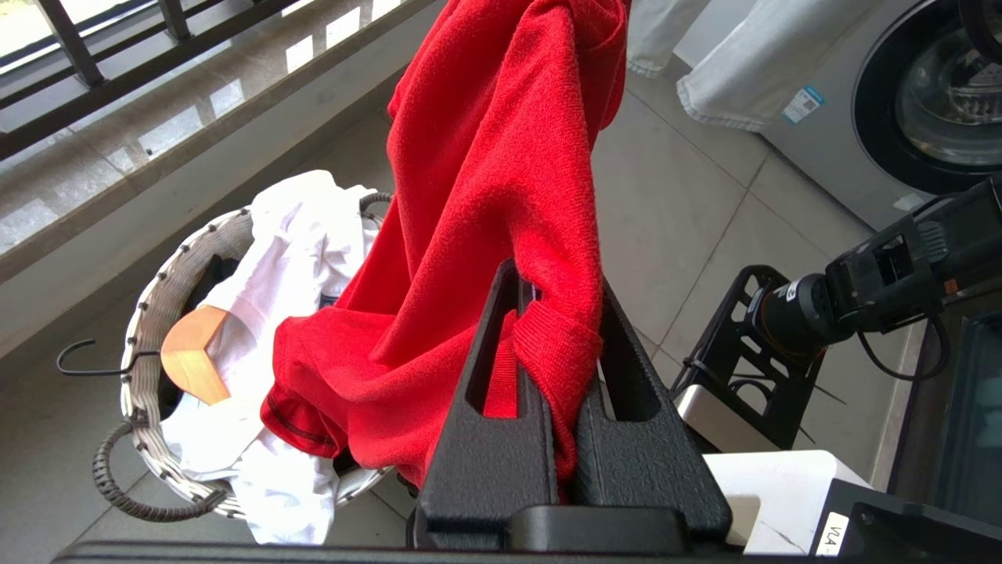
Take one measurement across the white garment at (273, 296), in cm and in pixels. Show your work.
Actual span ≈ 39.4 cm
Opposite edges: (242, 507), (291, 178)
Span in pixels = √((291 - 242)² + (507 - 178)²) = 333 px
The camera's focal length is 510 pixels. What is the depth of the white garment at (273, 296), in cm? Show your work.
Distance from the camera = focal length × actual span / span in pixels = 510 × 39.4 / 333 = 60.3 cm
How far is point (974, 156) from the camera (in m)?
1.264
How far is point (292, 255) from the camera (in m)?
0.638
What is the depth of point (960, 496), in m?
1.141
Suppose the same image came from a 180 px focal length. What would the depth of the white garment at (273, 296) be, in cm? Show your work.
Distance from the camera = focal length × actual span / span in pixels = 180 × 39.4 / 333 = 21.3 cm
